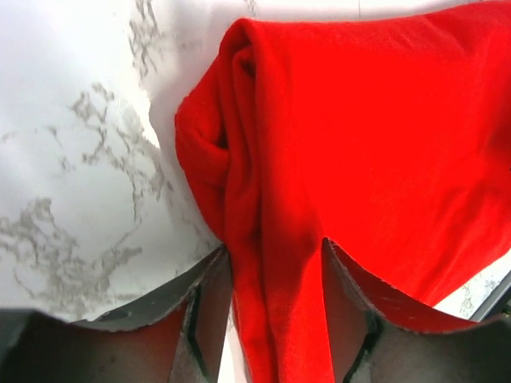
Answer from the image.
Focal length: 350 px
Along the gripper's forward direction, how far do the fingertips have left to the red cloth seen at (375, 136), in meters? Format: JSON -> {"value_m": 0.049}
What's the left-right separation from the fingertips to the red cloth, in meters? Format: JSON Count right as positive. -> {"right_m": 0.049}
